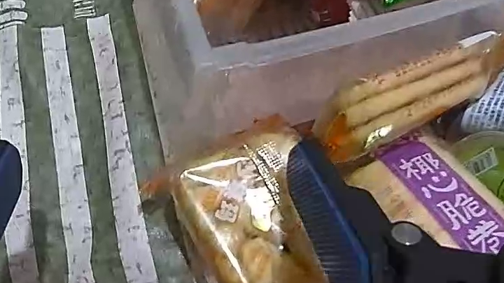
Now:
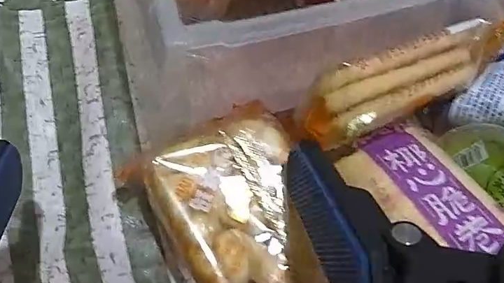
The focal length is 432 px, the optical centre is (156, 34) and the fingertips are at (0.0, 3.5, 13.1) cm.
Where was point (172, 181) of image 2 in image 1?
[199, 193]
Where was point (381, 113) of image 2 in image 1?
[398, 125]
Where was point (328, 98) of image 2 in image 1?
[347, 112]
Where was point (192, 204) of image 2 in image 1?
[218, 215]
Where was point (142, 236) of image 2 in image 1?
[167, 246]
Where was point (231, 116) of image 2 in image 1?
[252, 129]
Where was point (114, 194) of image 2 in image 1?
[140, 207]
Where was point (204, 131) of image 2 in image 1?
[227, 145]
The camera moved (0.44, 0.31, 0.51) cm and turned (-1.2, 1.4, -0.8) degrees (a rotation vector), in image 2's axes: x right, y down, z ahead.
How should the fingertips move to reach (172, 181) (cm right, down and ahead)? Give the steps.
Same point in image 1: (199, 193)
Lens distortion: too large to triangulate
Estimated depth ~ 12.2 cm
Right of the camera ~ 0.5 cm
Down from the camera ~ 4.3 cm
From the fingertips = (right, down, depth) - fingertips = (0.5, 4.3, 12.2) - (0.0, 3.5, 13.1) = (0.5, 0.8, -0.9) cm
Is that point where the fingertips would close? yes
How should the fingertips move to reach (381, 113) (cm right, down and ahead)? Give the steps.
Same point in image 1: (398, 125)
Lens distortion: too large to triangulate
Estimated depth ~ 12.0 cm
Right of the camera ~ 7.0 cm
Down from the camera ~ 2.5 cm
From the fingertips = (right, down, depth) - fingertips = (7.0, 2.5, 12.0) - (0.0, 3.5, 13.1) = (7.0, -1.0, -1.1) cm
Is that point where the fingertips would close? no
